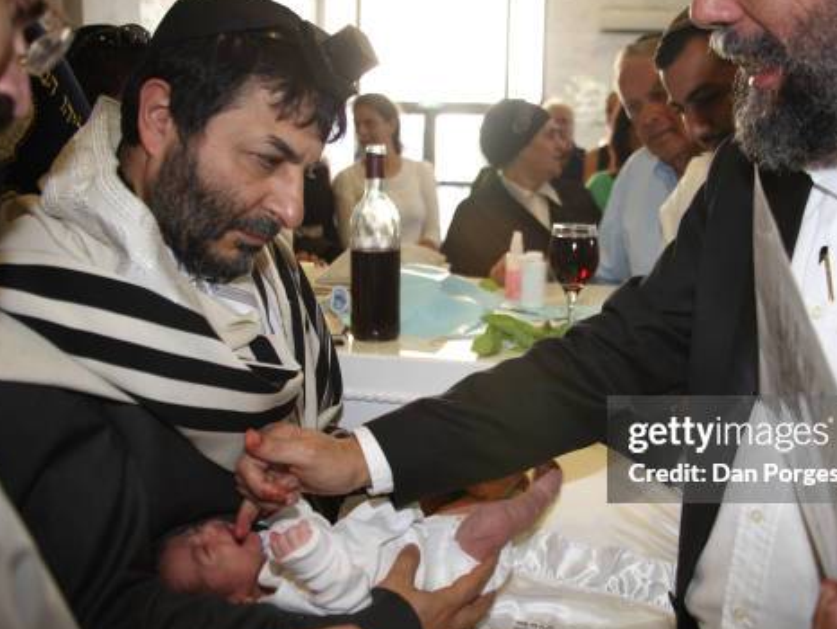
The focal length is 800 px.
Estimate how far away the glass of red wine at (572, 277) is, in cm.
237.1
